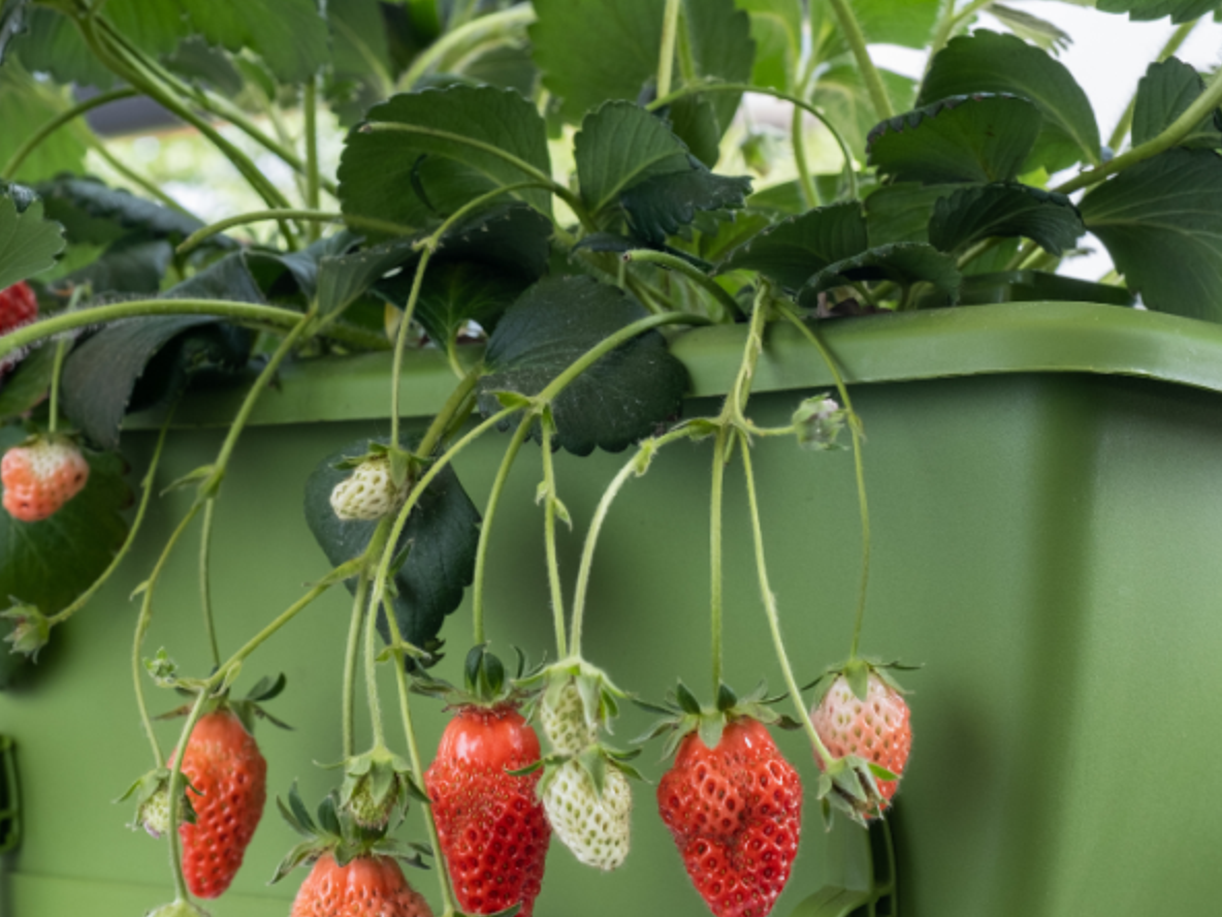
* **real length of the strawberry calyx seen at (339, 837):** 1.4 inches.
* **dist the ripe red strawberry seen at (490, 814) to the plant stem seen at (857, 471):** 4.5 inches.
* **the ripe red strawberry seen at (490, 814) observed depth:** 21.1 inches.
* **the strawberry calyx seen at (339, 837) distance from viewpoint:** 21.7 inches.
